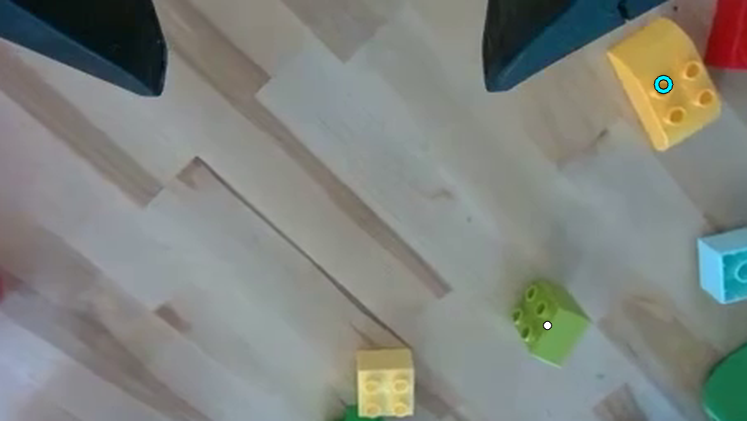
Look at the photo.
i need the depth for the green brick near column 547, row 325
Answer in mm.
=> 283
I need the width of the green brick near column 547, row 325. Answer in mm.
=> 37
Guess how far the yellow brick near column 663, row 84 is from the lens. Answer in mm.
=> 261
